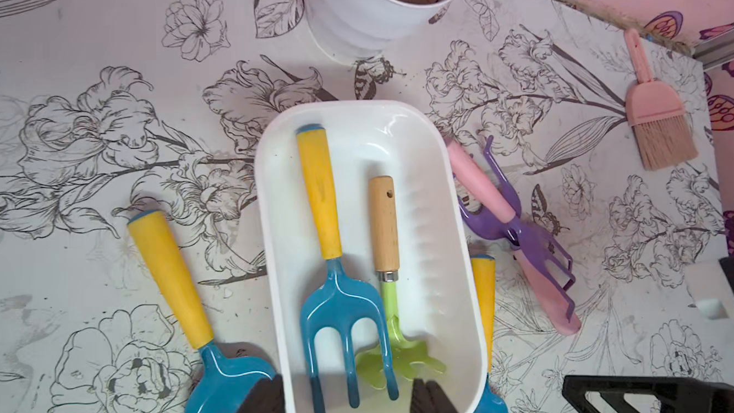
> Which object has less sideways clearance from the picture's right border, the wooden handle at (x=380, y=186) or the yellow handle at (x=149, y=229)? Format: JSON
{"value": "the wooden handle"}
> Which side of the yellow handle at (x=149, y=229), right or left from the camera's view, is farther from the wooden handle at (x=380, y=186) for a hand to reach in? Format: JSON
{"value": "left"}
